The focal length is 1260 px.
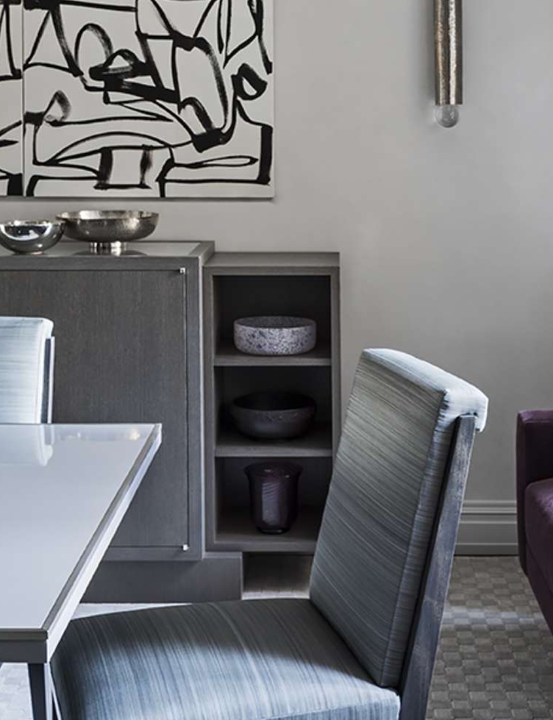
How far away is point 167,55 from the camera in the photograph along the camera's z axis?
3.79 m

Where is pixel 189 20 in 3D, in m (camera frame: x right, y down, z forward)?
(-0.27, -1.04, 3.78)

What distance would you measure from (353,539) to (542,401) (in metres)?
2.03

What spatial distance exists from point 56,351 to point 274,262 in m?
0.66

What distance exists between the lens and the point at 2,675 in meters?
3.09

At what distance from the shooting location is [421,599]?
6.18 feet

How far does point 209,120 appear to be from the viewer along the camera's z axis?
3818 millimetres

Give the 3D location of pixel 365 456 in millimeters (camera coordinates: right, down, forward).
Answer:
(148, 158, 2088)

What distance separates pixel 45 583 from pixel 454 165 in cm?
262

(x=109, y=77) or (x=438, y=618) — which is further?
(x=109, y=77)

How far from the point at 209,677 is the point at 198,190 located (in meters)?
2.19

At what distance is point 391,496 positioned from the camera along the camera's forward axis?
1935mm

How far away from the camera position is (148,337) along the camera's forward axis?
11.2ft

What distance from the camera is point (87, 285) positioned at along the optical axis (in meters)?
3.42

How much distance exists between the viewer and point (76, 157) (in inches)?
151

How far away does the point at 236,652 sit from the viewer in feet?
6.50

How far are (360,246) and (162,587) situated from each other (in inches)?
47.0

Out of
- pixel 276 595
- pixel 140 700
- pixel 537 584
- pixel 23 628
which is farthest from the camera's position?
pixel 276 595

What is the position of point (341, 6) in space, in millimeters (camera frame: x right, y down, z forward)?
(200, -1085, 3794)

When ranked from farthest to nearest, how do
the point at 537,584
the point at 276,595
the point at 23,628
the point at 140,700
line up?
the point at 276,595 → the point at 537,584 → the point at 140,700 → the point at 23,628

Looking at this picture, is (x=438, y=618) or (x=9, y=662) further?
(x=438, y=618)

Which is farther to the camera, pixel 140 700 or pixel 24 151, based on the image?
pixel 24 151

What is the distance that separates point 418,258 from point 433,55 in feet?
2.05
